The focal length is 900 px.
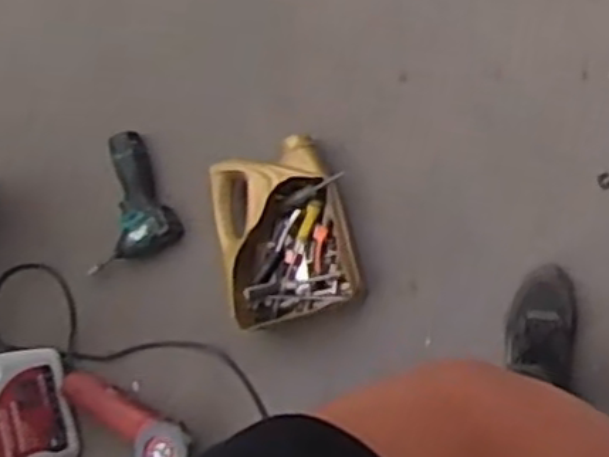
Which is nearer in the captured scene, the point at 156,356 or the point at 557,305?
the point at 557,305

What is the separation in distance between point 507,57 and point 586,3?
16.2cm

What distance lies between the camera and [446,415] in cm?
33.6

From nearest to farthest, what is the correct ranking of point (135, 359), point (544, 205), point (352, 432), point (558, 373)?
1. point (352, 432)
2. point (558, 373)
3. point (544, 205)
4. point (135, 359)

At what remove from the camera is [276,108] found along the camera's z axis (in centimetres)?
163.8

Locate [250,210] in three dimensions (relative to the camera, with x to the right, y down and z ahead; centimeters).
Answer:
(-8.3, -2.9, 145.7)

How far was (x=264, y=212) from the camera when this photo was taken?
1474 mm

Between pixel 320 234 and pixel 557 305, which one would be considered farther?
pixel 320 234

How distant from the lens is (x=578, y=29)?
1454mm

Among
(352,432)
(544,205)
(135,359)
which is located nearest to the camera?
(352,432)

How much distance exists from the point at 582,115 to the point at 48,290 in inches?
39.22

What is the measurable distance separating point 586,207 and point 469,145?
24.0 centimetres

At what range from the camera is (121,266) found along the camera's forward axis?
65.38 inches

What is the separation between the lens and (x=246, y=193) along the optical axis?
1472mm

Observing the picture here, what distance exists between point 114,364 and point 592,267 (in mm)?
859

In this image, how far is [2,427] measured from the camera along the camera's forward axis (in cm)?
150.8

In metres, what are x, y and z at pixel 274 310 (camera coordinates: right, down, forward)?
(-0.046, 0.133, 1.508)

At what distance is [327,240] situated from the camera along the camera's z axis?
4.924 feet

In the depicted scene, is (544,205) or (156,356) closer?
(544,205)

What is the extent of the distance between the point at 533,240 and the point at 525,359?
0.856 ft

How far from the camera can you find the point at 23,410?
155.0cm

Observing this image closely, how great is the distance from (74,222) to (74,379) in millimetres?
279

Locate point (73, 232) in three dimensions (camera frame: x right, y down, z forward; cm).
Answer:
(-41.0, 0.5, 170.4)
